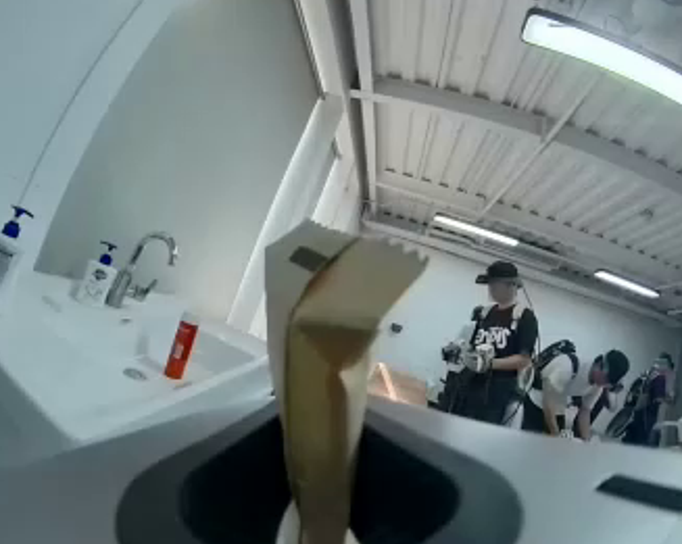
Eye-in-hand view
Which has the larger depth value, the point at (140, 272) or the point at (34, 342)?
Out of the point at (140, 272) and the point at (34, 342), the one further from the camera is the point at (140, 272).
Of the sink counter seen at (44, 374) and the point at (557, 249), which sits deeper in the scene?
Between the point at (557, 249) and the sink counter seen at (44, 374), the one that lies farther from the camera is the point at (557, 249).
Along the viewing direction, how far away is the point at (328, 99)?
From the viewpoint of this photo, the point at (328, 99) is 2.25 m away.
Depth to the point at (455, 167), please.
The z-distance from the camera to the point at (455, 167) is 3.34 m.
